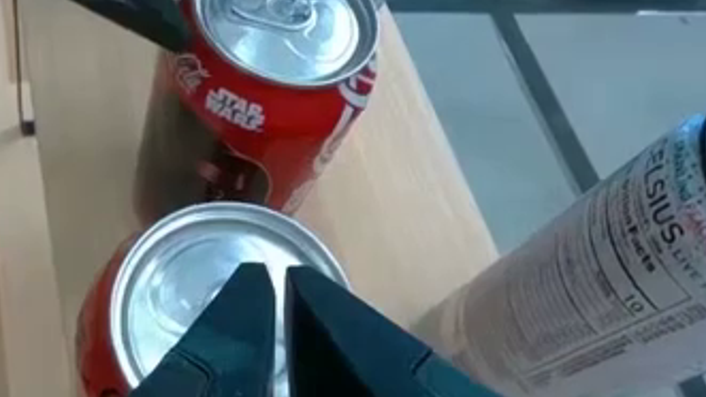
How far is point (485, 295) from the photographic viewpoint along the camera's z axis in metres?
0.24

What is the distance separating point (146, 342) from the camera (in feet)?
0.43

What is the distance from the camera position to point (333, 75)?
19.2 cm

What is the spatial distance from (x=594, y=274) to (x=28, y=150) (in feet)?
1.20

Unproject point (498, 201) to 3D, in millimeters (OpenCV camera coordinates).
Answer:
(328, 6, 1713)

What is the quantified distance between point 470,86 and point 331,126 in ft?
5.63

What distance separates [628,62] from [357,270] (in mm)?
2017

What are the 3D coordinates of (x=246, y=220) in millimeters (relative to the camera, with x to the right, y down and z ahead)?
(-24, 5, 155)

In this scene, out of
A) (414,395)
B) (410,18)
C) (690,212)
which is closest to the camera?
(414,395)

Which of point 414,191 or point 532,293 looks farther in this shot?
point 414,191

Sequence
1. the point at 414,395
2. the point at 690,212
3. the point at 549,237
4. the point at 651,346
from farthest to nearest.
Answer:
the point at 549,237 > the point at 651,346 > the point at 690,212 > the point at 414,395

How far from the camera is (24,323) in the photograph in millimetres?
378

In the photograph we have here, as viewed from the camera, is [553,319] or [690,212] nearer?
[690,212]

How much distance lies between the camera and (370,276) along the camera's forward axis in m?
0.31

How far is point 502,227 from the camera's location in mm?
1681

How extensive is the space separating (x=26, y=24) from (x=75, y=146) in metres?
0.07

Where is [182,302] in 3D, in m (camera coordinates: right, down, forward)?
(-0.035, 0.021, 0.140)

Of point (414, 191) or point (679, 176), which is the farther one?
point (414, 191)

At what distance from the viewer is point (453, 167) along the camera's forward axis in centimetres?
35.4

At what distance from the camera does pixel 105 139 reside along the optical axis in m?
0.29

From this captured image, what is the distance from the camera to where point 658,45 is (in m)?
2.21

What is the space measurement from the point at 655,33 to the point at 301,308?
238.2 centimetres

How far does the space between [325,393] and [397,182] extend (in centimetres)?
25.9
